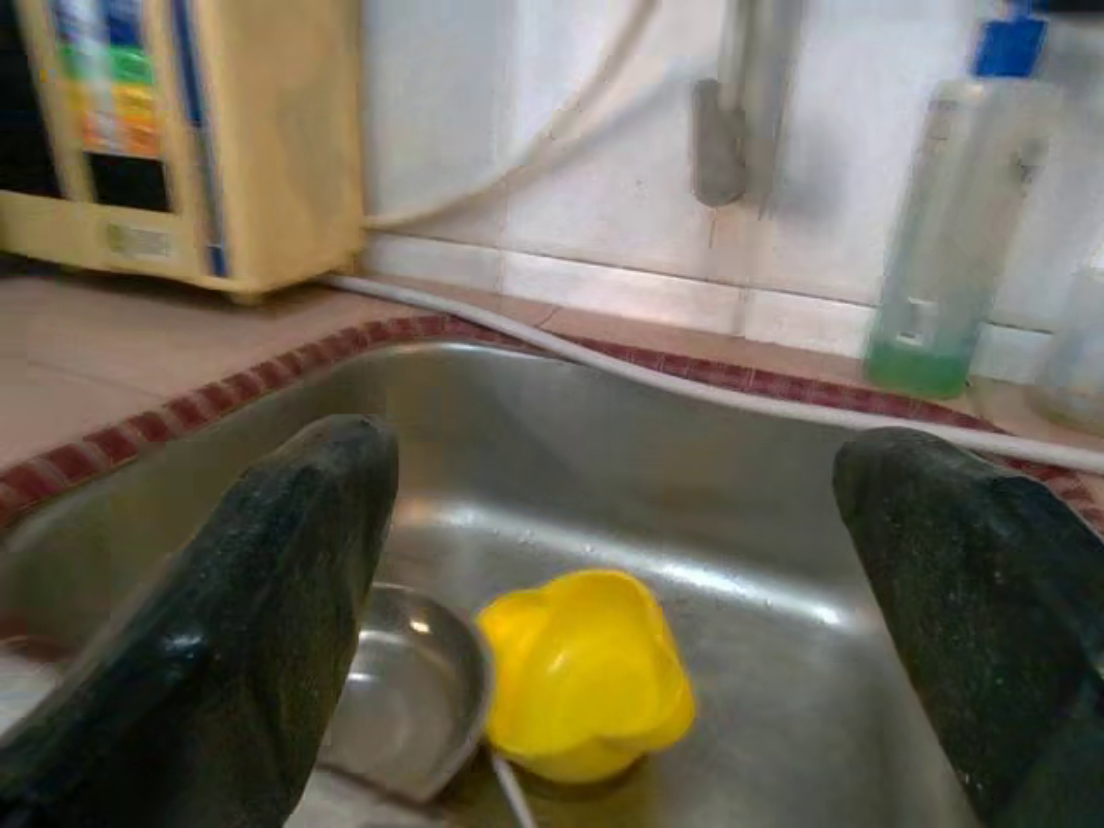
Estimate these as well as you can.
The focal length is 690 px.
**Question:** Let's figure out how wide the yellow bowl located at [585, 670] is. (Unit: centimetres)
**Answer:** 9.9 cm

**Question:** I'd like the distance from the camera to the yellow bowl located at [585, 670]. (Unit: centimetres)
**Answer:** 37.2 cm

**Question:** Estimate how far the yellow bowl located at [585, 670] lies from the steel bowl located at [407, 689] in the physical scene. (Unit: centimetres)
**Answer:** 10.1 cm

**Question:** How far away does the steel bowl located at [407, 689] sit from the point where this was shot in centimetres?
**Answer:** 38.7 cm

